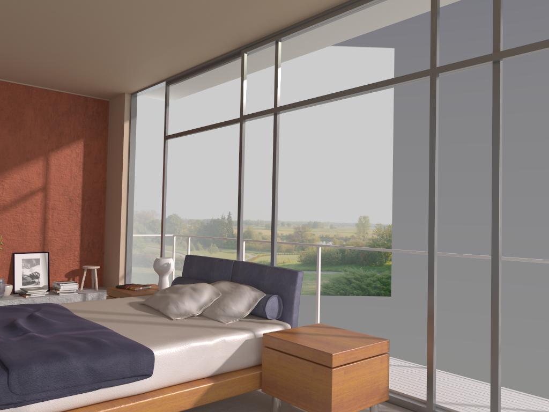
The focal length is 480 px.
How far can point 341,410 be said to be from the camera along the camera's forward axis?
9.13ft

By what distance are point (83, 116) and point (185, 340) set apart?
5252mm

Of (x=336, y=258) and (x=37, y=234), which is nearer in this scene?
(x=37, y=234)

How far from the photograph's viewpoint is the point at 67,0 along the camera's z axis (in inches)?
159

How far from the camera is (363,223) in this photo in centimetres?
2407

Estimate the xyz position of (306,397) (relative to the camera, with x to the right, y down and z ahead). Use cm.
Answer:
(20, 116, 288)

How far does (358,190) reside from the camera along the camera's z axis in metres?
24.1

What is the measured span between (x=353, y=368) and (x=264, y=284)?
4.14 feet

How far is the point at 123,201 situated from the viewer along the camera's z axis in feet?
22.7

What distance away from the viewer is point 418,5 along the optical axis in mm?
3990

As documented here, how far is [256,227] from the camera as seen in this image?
23.9 m

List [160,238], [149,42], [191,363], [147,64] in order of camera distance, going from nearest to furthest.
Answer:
[191,363] → [149,42] → [147,64] → [160,238]

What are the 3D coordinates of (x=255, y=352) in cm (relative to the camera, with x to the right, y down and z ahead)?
(-13, 101, 328)

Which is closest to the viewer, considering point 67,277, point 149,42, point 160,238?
point 149,42

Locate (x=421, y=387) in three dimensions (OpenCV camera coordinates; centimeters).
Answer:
(113, 139, 365)

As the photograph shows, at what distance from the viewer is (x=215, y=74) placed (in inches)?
236

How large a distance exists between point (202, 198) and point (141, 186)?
3116mm

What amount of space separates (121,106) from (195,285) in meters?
4.10

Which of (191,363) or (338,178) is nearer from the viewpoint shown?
(191,363)

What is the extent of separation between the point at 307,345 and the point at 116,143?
524 cm

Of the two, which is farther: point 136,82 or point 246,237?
point 246,237

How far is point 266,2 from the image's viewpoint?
3993mm

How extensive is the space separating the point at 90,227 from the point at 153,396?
4.99 m
